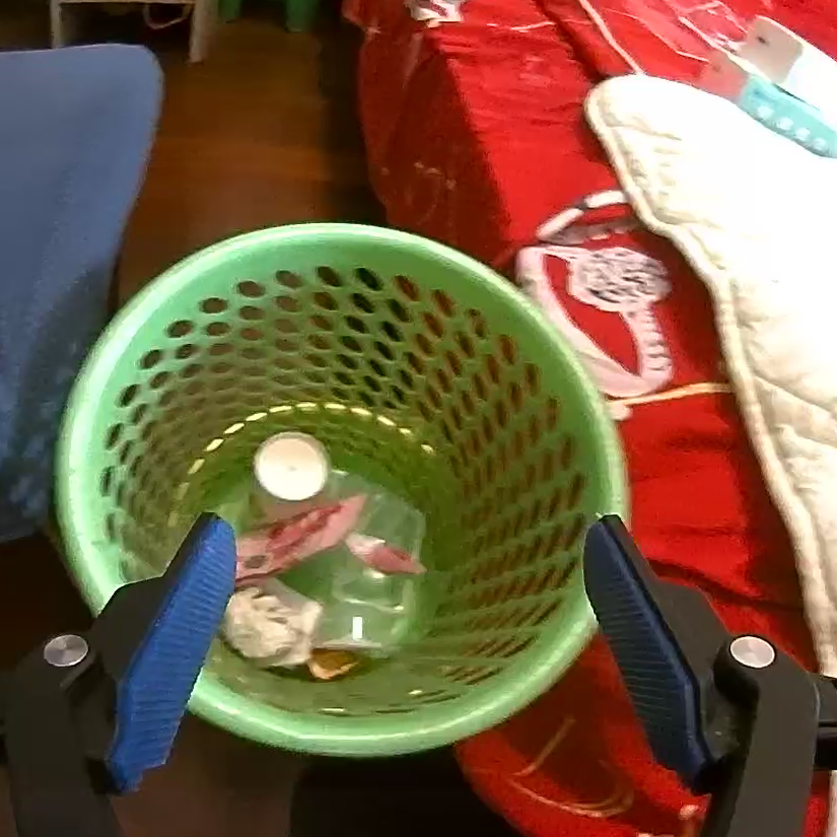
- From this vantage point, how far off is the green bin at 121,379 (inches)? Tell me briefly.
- Somewhere near 10.9 inches.
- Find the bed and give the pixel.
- 487,135
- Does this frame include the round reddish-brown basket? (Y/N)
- N
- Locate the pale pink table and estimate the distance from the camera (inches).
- No pale pink table in view, so I can't say.
